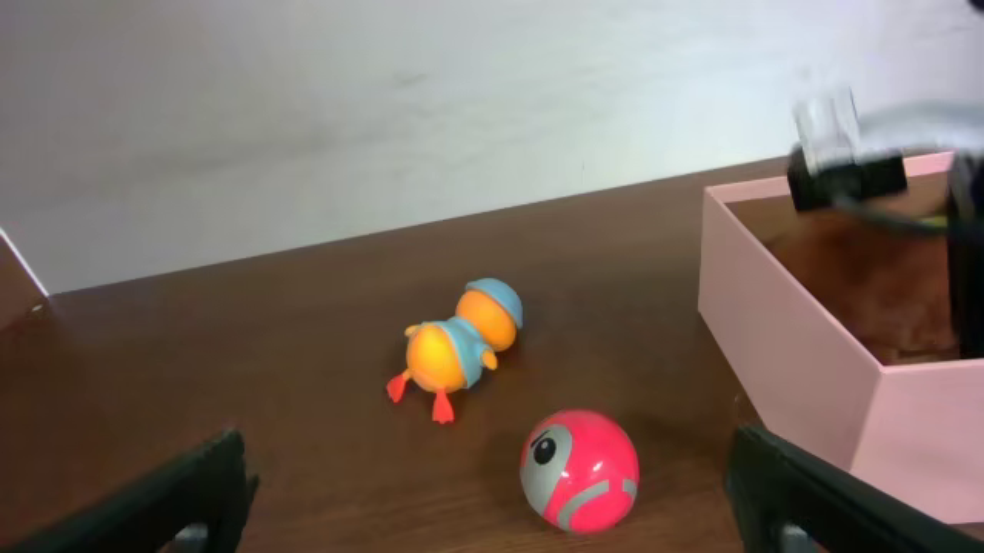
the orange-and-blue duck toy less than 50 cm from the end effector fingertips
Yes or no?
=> Yes.
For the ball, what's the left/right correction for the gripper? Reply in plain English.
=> The lateral shift required before the jaws line up with the ball is 3.9 cm to the right.
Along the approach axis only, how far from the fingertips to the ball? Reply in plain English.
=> To be level with the ball, the gripper must still advance 9.4 cm.
